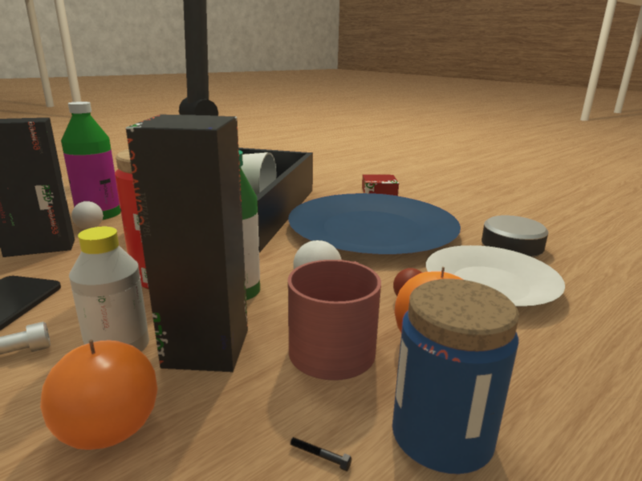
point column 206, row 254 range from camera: 363 millimeters
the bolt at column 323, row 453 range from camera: 321 millimeters
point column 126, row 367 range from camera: 316 millimeters
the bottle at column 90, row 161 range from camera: 703 millimeters
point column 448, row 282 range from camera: 323 millimeters
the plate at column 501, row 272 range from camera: 586 millimeters
